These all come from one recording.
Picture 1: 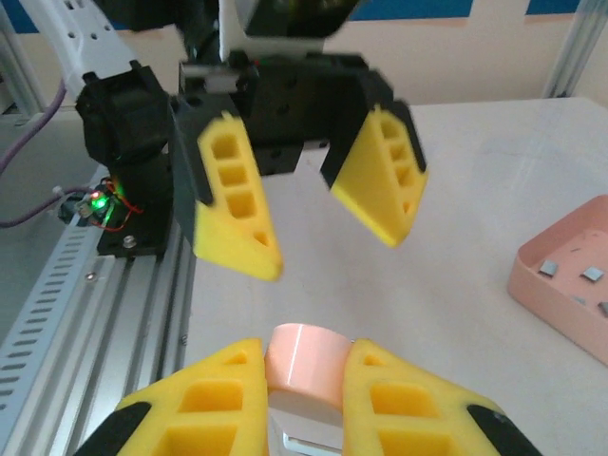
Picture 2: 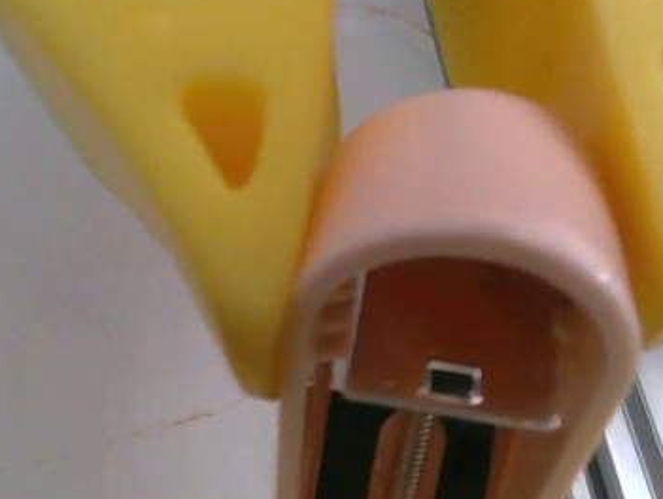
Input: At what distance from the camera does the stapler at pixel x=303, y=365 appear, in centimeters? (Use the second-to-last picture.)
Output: 7.8 centimetres
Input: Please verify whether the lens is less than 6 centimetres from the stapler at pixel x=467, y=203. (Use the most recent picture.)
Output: yes
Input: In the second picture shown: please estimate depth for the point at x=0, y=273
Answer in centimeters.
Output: 29.9 centimetres
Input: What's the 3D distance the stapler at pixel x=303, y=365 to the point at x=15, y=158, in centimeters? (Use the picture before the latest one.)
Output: 63.6 centimetres
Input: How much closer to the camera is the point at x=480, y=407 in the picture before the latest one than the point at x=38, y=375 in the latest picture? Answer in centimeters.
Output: 20.9 centimetres
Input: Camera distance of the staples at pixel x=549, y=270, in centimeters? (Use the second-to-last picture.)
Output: 36.1 centimetres
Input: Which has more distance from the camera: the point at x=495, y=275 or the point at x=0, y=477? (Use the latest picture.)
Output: the point at x=0, y=477
